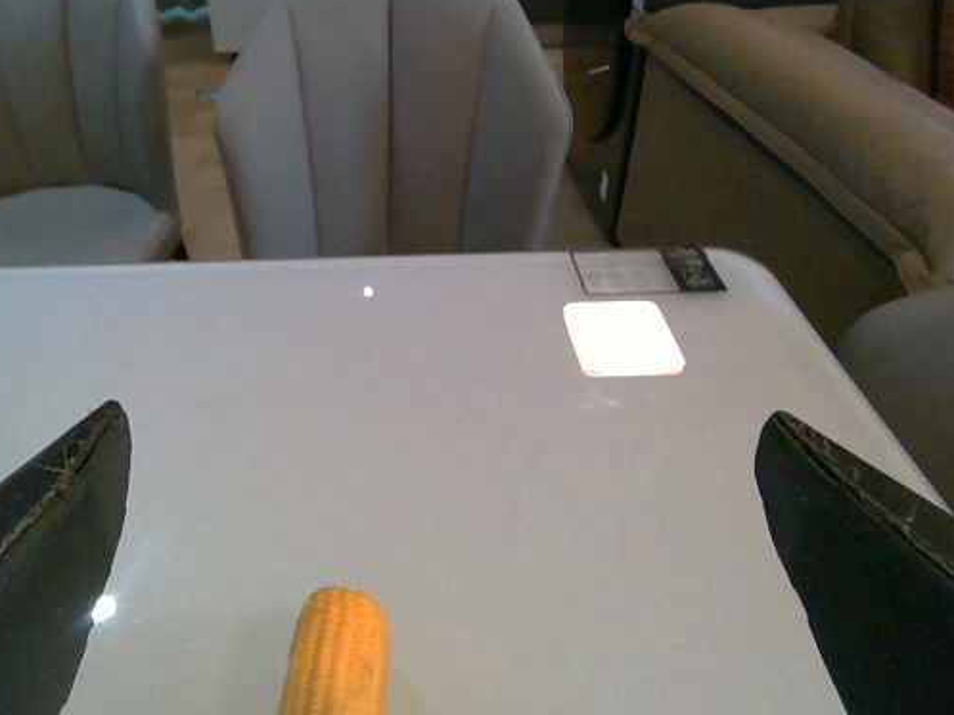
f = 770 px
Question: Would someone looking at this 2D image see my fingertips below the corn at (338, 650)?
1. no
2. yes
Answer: 1. no

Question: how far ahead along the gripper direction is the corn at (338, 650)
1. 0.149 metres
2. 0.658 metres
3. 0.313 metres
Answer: 1. 0.149 metres

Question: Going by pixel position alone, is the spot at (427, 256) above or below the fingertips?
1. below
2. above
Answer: 2. above

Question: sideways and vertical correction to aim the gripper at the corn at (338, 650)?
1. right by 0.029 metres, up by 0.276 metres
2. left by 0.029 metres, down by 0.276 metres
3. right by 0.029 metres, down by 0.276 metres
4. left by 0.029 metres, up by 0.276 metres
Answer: 2. left by 0.029 metres, down by 0.276 metres

